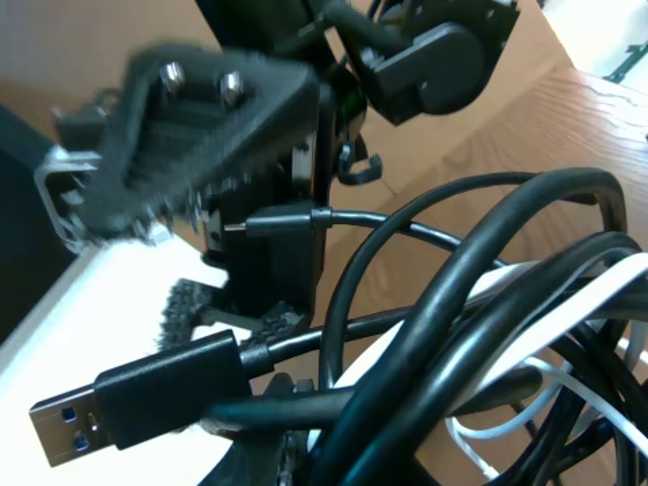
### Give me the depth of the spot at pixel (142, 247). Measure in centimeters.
87.1 cm

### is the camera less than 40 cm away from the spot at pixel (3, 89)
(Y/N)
N

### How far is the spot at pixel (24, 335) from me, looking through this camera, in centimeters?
60.4 cm

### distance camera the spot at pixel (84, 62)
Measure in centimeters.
77.7 cm

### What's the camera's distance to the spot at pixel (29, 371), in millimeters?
563 mm

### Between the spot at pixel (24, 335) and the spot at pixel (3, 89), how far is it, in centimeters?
48.2 cm

